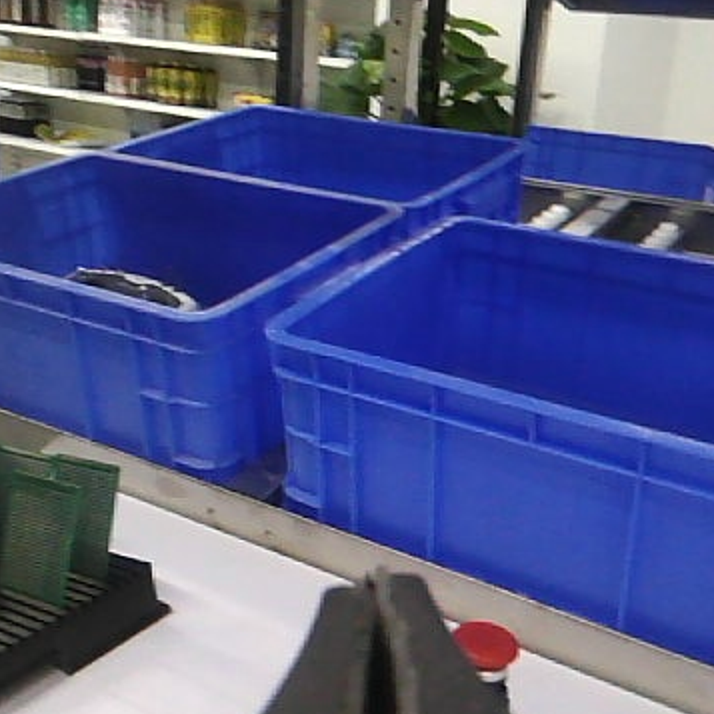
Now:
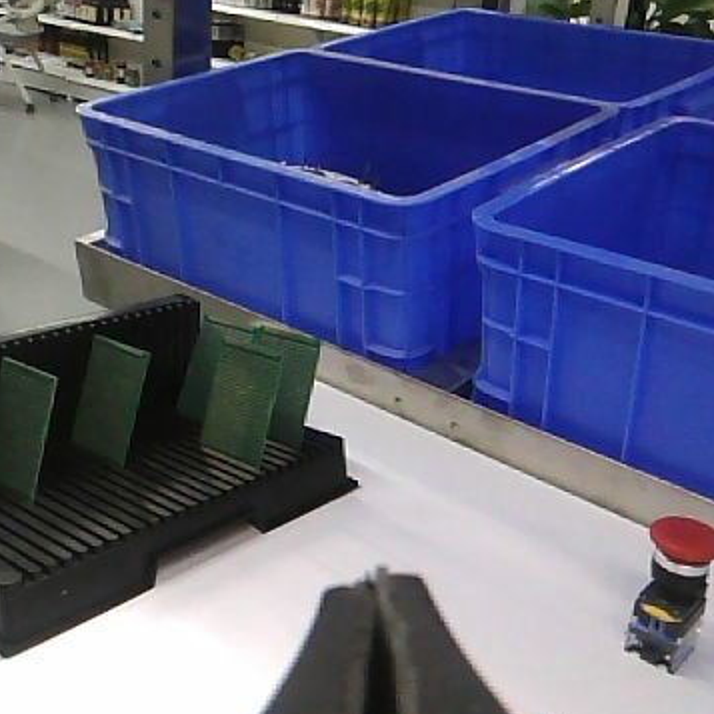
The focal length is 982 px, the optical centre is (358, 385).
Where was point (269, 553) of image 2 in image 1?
[75, 697]
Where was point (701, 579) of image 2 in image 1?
[500, 683]
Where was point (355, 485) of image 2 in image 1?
[166, 610]
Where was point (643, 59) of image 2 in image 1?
[427, 153]
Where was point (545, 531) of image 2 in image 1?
hidden
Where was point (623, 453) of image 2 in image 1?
[429, 551]
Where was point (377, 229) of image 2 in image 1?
[173, 343]
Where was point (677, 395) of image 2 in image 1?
[470, 493]
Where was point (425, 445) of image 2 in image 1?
[238, 556]
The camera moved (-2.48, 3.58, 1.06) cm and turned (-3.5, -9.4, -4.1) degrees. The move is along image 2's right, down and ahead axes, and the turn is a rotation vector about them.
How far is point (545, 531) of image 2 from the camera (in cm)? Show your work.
In image 1: hidden, so can't triangulate
Estimated depth ≈ 65.7 cm
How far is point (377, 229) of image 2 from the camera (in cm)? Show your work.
In image 1: (173, 343)
Lens distortion: small
Without the rotation = (173, 343) rotated by (3.5, 9.4, 4.1) degrees = (341, 277)
Shift in y = 277 - 229 = 48 px
Pixels from centre = 277 - 385 = -108 px
Depth = (focal length · move down - pixels from centre · move ahead) / shift = (982 · 3.58 - (-108) · 1.06) / 48 = (3515.56 - (-114.48)) / 48 = 3630.04 / 48 = 75.6 cm
